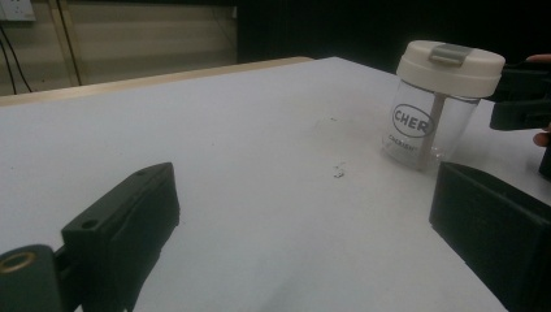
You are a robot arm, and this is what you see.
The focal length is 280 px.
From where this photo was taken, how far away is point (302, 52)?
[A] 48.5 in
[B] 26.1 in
[A]
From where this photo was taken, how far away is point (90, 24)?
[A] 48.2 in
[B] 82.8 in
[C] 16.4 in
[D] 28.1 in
[A]
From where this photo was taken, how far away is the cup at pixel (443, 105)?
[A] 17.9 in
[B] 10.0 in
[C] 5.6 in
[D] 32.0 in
[B]
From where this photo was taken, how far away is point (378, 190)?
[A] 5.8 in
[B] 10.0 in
[B]
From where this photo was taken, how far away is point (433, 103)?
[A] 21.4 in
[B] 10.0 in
[B]
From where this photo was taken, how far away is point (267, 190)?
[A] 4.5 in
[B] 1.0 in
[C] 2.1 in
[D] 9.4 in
[D]
